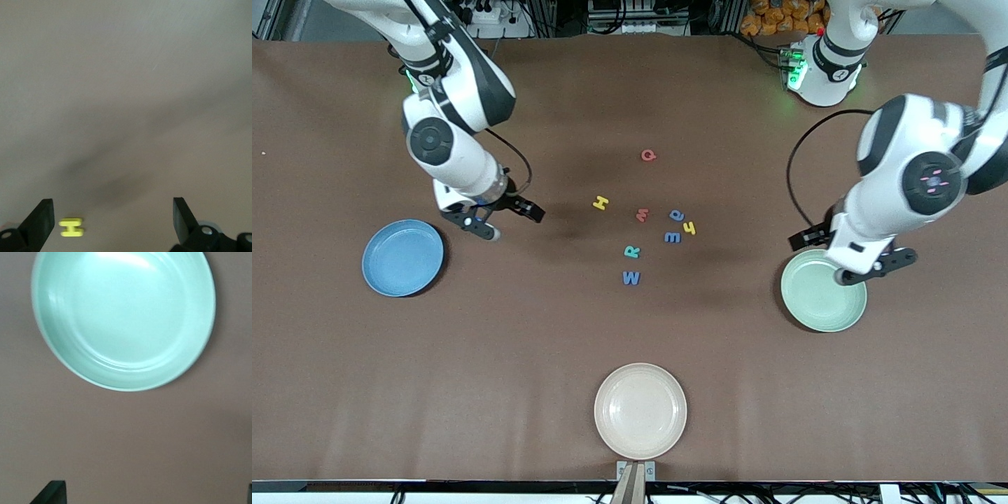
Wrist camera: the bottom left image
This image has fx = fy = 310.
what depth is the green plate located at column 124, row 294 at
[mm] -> About 354 millimeters.
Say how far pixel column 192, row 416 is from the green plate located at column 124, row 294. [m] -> Around 0.168 meters, point to point.
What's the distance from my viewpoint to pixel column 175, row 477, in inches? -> Roughly 16.3 inches.
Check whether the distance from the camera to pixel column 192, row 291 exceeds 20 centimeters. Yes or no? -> Yes.
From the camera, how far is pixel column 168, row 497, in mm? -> 427 millimeters, roughly.
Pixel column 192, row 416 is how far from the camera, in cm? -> I'd estimate 38.1 centimeters.
